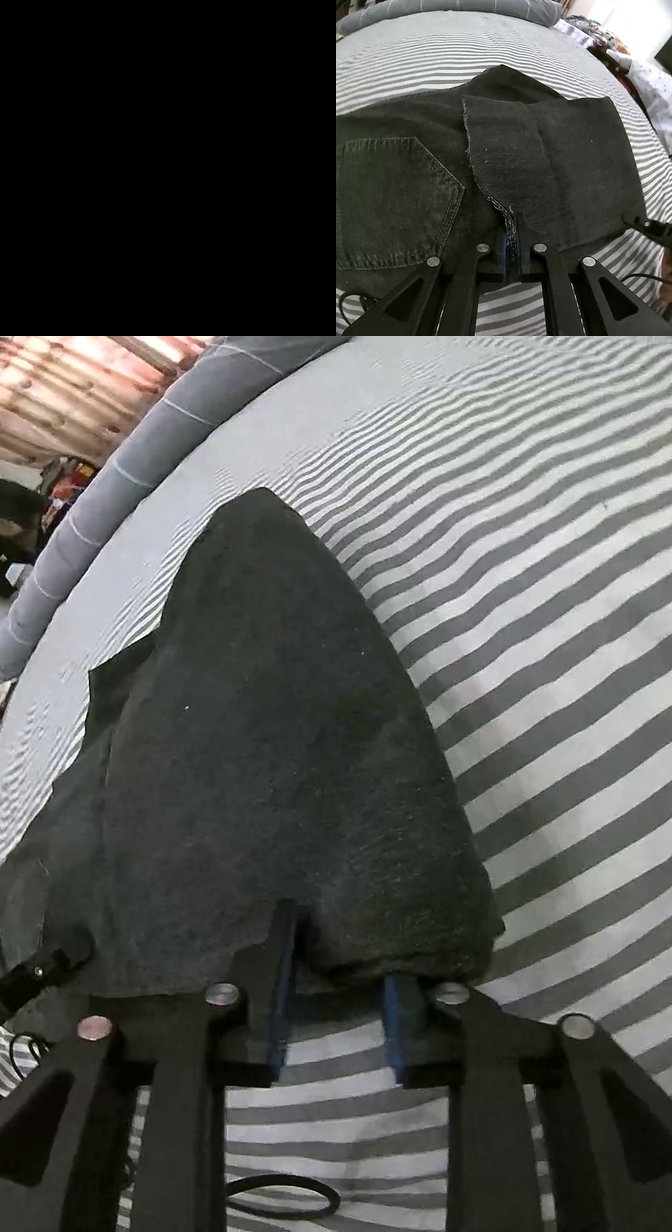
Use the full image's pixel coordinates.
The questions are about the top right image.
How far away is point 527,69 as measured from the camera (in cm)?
25.1

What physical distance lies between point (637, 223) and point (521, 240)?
0.173m

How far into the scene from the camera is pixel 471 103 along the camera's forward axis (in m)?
0.154

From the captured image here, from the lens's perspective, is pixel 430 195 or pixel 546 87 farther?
pixel 546 87

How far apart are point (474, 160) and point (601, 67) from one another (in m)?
0.752

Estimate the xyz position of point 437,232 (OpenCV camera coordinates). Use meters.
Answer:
(-0.048, 0.045, 0.099)

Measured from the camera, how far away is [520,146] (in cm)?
14.3

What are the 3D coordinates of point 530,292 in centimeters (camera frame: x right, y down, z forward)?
(2.1, 10.5, 10.3)

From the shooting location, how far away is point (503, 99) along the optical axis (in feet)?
0.567

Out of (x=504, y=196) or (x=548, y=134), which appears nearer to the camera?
(x=504, y=196)

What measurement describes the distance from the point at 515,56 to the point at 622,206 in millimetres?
327

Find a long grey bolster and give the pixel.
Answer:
[458,4]

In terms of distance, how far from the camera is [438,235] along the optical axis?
98 millimetres

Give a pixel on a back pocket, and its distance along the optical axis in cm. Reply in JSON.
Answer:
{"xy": [392, 196], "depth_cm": 9.7}

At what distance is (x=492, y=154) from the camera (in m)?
0.132

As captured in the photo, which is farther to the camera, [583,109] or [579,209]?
[583,109]

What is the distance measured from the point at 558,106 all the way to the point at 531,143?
0.084m

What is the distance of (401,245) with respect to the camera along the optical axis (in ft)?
0.282

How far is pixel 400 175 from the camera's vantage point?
0.105 m
